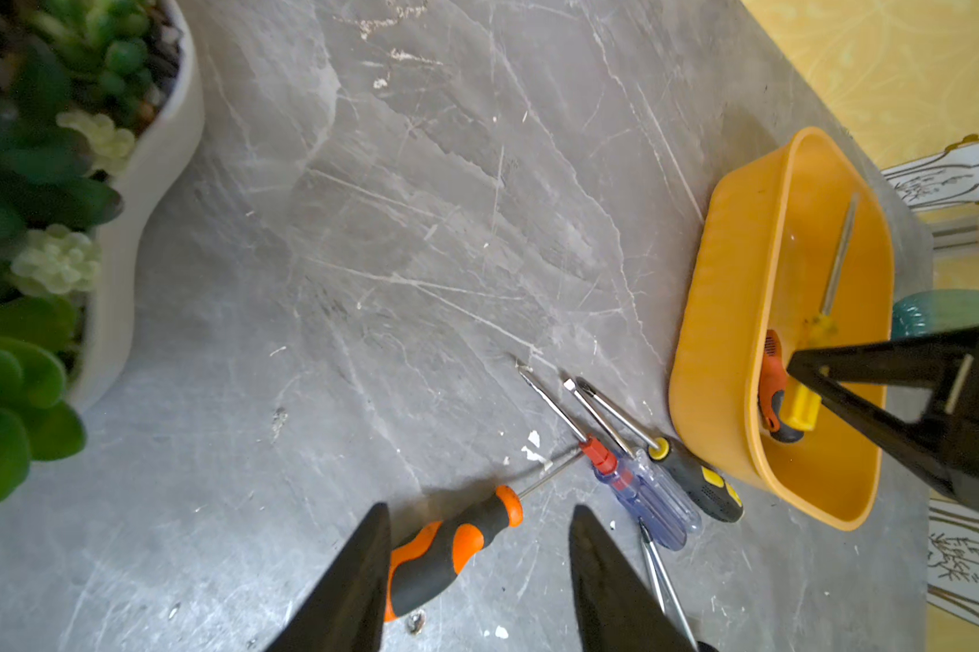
Determine whether the orange-black screwdriver at (444,552) is within 5 inches of the end-effector fingertips.
(A) No
(B) Yes
B
From the jaws, how far left or right is the blue-handled screwdriver at (647,498)?
(A) 4.3 inches left
(B) 4.3 inches right
B
How far does the TCP still need to travel forward to reach the level of the blue-handled screwdriver at (647,498)?
(A) 7.7 inches
(B) 4.1 inches
B
